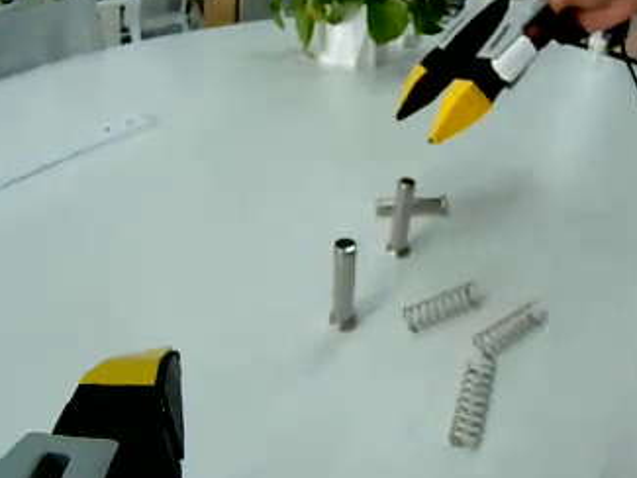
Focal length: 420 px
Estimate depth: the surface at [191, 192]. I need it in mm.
356
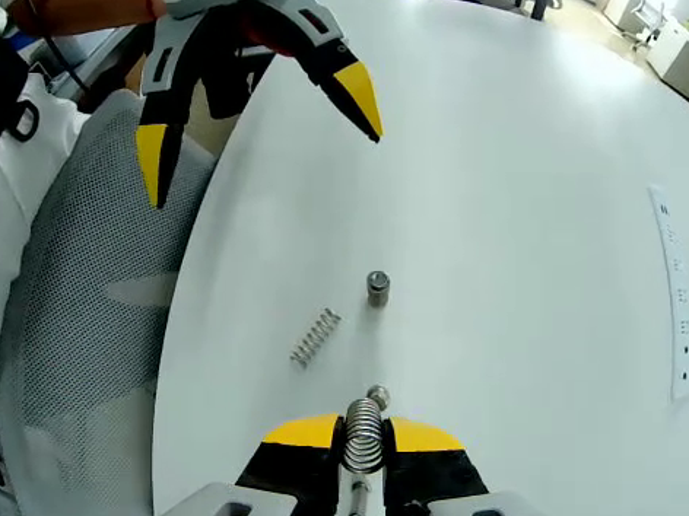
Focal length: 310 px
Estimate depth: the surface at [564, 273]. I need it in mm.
243
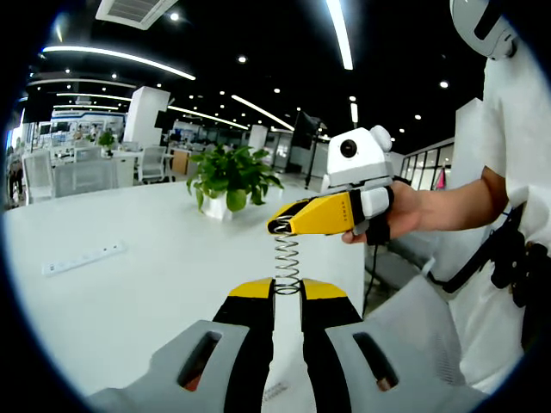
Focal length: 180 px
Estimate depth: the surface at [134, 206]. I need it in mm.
567
